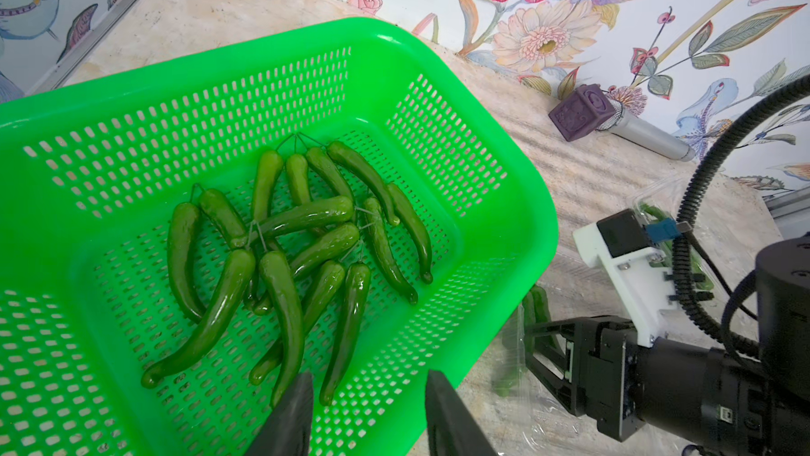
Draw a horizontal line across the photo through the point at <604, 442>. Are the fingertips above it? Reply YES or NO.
YES.
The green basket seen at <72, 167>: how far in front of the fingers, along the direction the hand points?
Approximately 123 mm.
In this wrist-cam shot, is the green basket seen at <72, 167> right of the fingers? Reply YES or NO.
NO.
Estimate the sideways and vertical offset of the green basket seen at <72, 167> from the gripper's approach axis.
Left 189 mm, then up 28 mm.
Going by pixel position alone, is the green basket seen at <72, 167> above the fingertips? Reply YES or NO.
YES.
